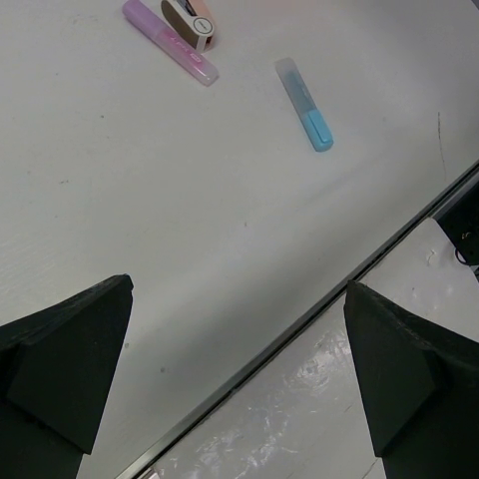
Range to the purple marker?
410 millimetres

What lateral offset do the fingertips have to make up to be aligned with the blue pen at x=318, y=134?
Right 80 millimetres

From the wrist camera, does the purple marker show up left or right of the gripper?
Left

how far do I still have to push forward to be even with the blue pen
297 millimetres

